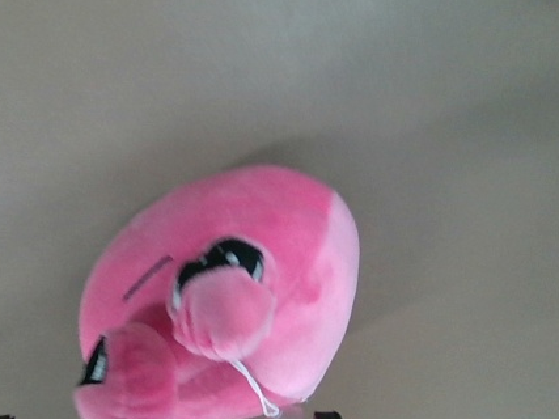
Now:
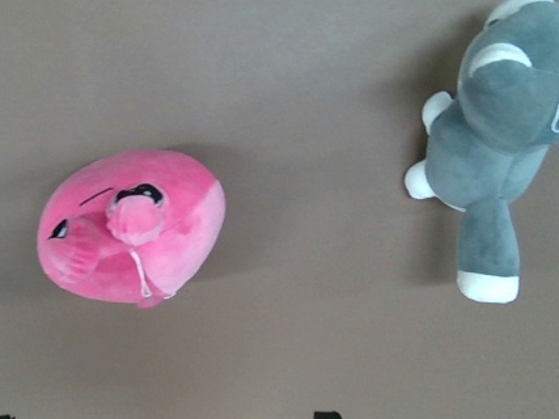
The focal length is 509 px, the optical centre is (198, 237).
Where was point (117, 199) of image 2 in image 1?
[181, 283]
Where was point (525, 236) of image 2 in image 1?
out of view
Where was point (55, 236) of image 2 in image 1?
[90, 378]
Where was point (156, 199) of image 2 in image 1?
[250, 266]
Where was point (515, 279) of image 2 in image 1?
out of view
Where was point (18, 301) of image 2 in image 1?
out of view
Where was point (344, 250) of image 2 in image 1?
out of view
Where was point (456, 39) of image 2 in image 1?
out of view
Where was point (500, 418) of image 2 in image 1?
out of view
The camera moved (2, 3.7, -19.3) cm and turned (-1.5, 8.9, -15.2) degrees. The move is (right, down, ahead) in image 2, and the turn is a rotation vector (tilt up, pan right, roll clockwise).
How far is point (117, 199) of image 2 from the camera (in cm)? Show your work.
Same point in image 1: (181, 283)
Lens distortion: small
Without the rotation = (181, 283) rotated by (1.5, -8.9, 15.2) degrees = (92, 254)
Parallax in y = 254 - 199 = 55 px
Pixels from centre = 254 - 237 = 17 px
Depth = (focal length * move down - pixels from centre * move ahead) / parallax = (509 * 3.7 - 17 * (-19.3)) / 55 = (1883.3 - (-328.1)) / 55 = 2211.4 / 55 = 40.2 cm
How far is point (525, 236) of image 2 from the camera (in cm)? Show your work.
Same point in image 1: out of view, so can't triangulate
Depth ~ 56.7 cm
